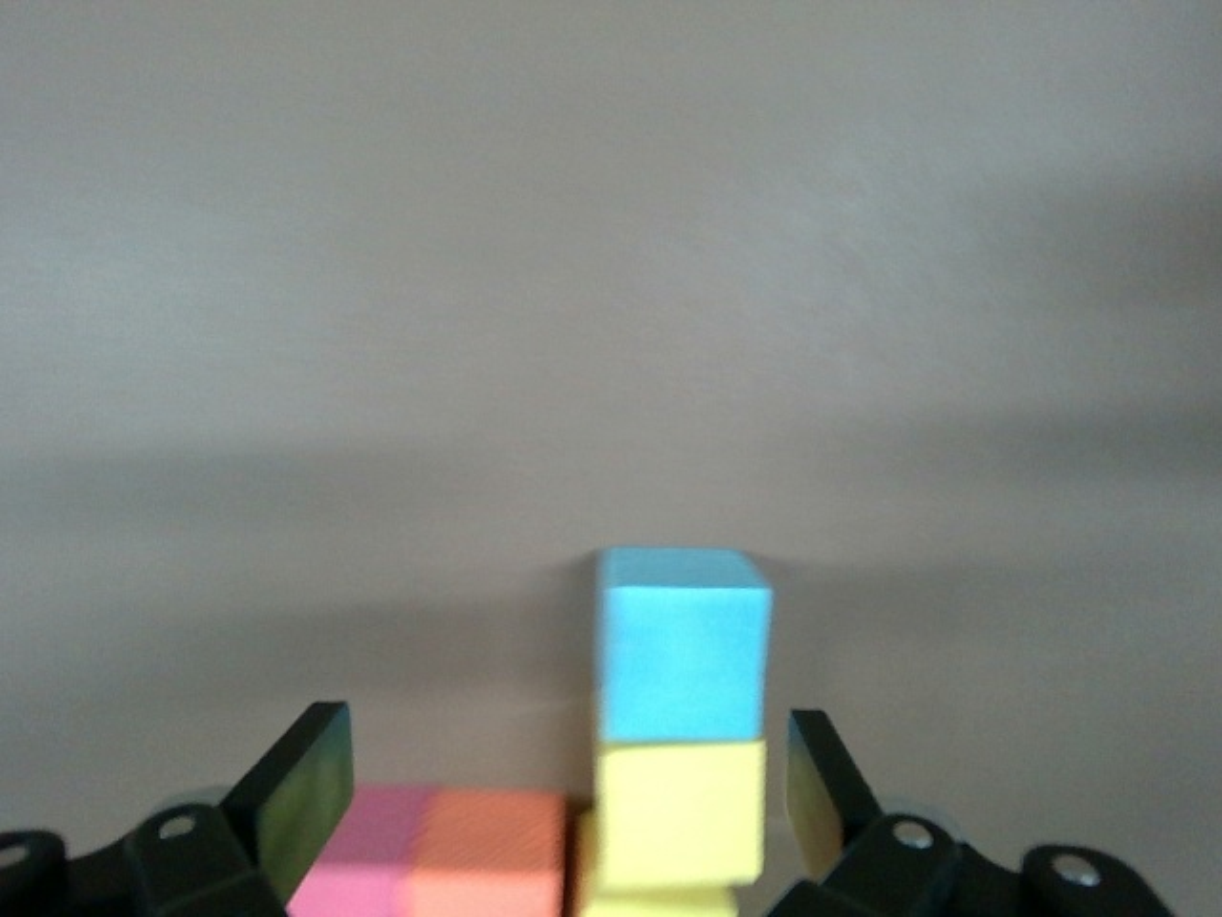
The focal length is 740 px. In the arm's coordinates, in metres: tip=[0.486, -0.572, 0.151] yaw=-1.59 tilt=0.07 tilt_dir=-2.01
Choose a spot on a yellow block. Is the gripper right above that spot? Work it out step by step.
Yellow block: at (673, 820)
Spot straight below the gripper: (571, 564)
Gap right in the picture ≈ 0.037 m
Gap up in the picture ≈ -0.089 m
Picture right, in the arm's axes = (cos(yaw), sin(yaw)) = (cos(-1.59), sin(-1.59)) = (-0.019, -1.000)
Picture up, in the arm's axes = (-sin(yaw), cos(yaw)) = (1.000, -0.019)
Move = gap right × picture right + gap up × picture up = 0.037 × (-0.019, -1.000) + (-0.089) × (1.000, -0.019) = (-0.090, -0.035) m
New position = tip + move = (0.486, -0.572) + (-0.090, -0.035) = (0.396, -0.607) m
Length of the move = √((-0.090)² + (-0.035)²) = 0.097 m
Lined up (within 0.02 m)? 0.097 ≥ 0.02, so no
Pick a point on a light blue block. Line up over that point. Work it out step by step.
Light blue block: at (686, 646)
Spot straight below the gripper: (571, 564)
Gap right in the picture ≈ 0.042 m
Gap up in the picture ≈ -0.017 m
Picture right, in the arm's axes = (cos(yaw), sin(yaw)) = (cos(-1.59), sin(-1.59)) = (-0.019, -1.000)
Picture up, in the arm's axes = (-sin(yaw), cos(yaw)) = (1.000, -0.019)
Move = gap right × picture right + gap up × picture up = 0.042 × (-0.019, -1.000) + (-0.017) × (1.000, -0.019) = (-0.018, -0.042) m
New position = tip + move = (0.486, -0.572) + (-0.018, -0.042) = (0.468, -0.614) m
Length of the move = √((-0.018)² + (-0.042)²) = 0.046 m
Lined up before the move (within 0.02 m)? 0.046 ≥ 0.02, so no
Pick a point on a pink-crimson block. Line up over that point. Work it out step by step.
Pink-crimson block: at (379, 853)
Spot straight below the gripper: (571, 564)
Gap right in the picture ≈ -0.081 m
Gap up in the picture ≈ -0.107 m
Picture right, in the arm's axes = (cos(yaw), sin(yaw)) = (cos(-1.59), sin(-1.59)) = (-0.019, -1.000)
Picture up, in the arm's axes = (-sin(yaw), cos(yaw)) = (1.000, -0.019)
Move = gap right × picture right + gap up × picture up = -0.081 × (-0.019, -1.000) + (-0.107) × (1.000, -0.019) = (-0.105, 0.083) m
New position = tip + move = (0.486, -0.572) + (-0.105, 0.083) = (0.381, -0.489) m
Length of the move = √((-0.105)² + 0.083²) = 0.134 m
Lined up before the move (within 0.02 m)? 0.134 ≥ 0.02, so no
